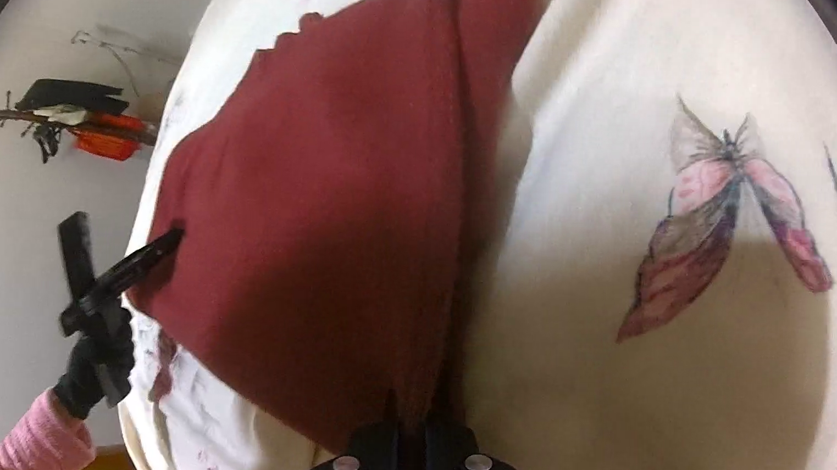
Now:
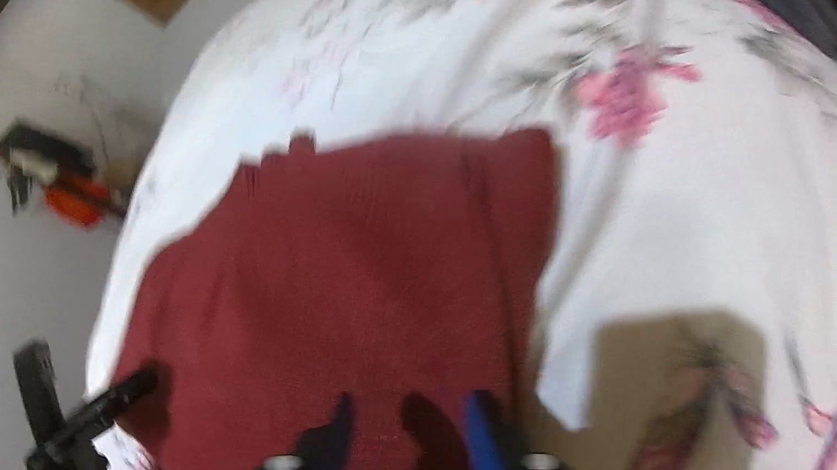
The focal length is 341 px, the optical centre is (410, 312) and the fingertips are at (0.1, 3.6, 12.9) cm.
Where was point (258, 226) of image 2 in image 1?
[266, 97]
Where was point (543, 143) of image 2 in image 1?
out of view
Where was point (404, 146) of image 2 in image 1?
out of view
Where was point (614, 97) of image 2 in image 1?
out of view
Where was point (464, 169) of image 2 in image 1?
out of view
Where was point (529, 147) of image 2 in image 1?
out of view
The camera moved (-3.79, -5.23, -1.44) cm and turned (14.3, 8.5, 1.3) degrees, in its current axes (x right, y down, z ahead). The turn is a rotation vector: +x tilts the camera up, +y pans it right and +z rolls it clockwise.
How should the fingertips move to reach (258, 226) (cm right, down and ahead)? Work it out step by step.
Match in image 1: (266, 97)
Lens distortion: too large to triangulate
Depth ≈ 28.6 cm
Right of the camera ≈ -14.1 cm
Down from the camera ≈ -8.0 cm
Offset = (right, down, depth) − fingertips = (-14.1, -8.0, 28.6) − (0.1, 3.6, 12.9) = (-14.2, -11.6, 15.7) cm
Between the fingers? no
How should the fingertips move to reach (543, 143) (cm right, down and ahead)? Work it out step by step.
Match in image 1: out of view, so can't triangulate
Depth ≈ 16.1 cm
Right of the camera ≈ 7.4 cm
Down from the camera ≈ -9.4 cm
Offset = (right, down, depth) − fingertips = (7.4, -9.4, 16.1) − (0.1, 3.6, 12.9) = (7.3, -13.0, 3.2) cm
Between the fingers? no
